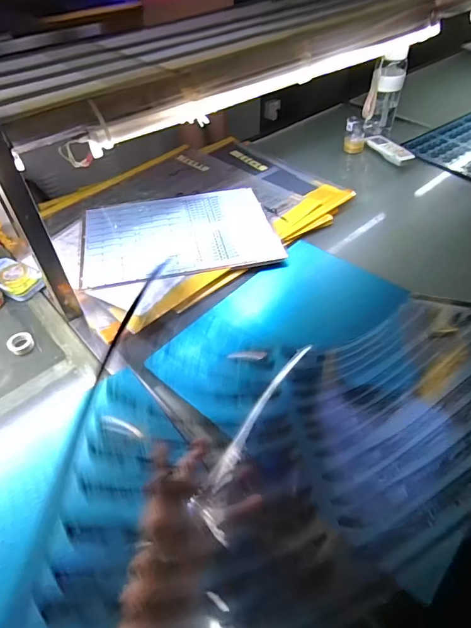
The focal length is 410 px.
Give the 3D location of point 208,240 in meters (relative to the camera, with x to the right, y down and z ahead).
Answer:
(-0.054, -0.146, 0.807)

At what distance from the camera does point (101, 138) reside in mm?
544

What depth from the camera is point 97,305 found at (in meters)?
0.697

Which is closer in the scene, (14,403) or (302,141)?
(14,403)

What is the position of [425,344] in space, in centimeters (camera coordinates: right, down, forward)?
(20.1, 3.2, 43.2)

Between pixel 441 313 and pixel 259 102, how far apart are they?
196.3cm

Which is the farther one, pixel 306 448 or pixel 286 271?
pixel 286 271

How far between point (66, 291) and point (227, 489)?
1.419 ft

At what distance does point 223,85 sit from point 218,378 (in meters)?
0.442

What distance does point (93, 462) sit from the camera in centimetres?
38.0

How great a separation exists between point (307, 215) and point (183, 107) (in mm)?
356

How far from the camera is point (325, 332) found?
0.629m

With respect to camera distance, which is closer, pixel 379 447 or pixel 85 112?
pixel 379 447

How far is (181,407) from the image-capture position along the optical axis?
1.904ft

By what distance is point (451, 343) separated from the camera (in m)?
0.394

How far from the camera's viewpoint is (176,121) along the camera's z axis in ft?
2.006

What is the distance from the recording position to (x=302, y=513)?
1.032 feet

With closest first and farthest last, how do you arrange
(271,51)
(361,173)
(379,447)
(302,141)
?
1. (379,447)
2. (271,51)
3. (302,141)
4. (361,173)

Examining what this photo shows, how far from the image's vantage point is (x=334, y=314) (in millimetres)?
654

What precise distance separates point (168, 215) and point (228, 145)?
0.322 metres

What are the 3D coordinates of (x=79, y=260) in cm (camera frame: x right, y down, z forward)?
(-29.8, -10.2, 77.8)

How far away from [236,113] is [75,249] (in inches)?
63.68

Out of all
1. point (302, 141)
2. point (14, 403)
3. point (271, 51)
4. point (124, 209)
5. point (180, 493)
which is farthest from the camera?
point (302, 141)
